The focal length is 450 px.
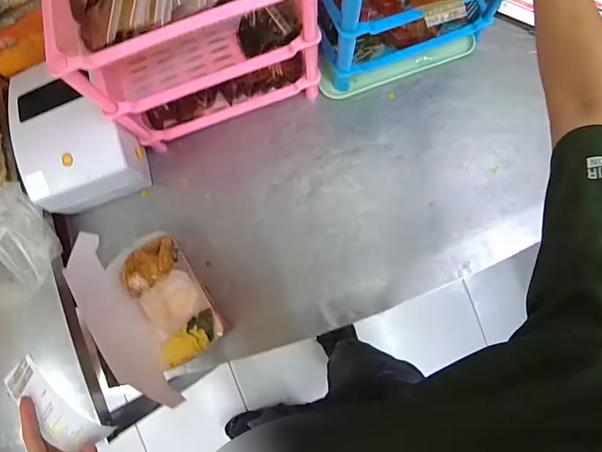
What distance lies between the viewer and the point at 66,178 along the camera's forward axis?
0.58 metres

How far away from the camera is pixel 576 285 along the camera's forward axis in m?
0.23

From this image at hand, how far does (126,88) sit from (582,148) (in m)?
0.57

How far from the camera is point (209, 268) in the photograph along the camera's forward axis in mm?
704

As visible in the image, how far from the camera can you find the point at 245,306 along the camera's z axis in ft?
2.23

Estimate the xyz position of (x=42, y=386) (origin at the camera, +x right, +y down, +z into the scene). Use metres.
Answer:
(-0.241, 0.165, 0.364)

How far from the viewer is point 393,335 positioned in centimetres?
245.9

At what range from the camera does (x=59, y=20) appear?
16.54 inches

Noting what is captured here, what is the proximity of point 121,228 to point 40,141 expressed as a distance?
21.1cm

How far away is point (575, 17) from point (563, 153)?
0.387 ft

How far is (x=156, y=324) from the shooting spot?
2.229ft

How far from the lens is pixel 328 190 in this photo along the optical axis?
2.376 ft

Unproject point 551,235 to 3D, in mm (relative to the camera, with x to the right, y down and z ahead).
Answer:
(175, 13, 281)

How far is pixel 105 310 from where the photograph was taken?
58.6 centimetres

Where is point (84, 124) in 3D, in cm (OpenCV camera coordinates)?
(-30.4, -13.6, 57.1)

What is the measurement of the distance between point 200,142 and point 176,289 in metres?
0.25
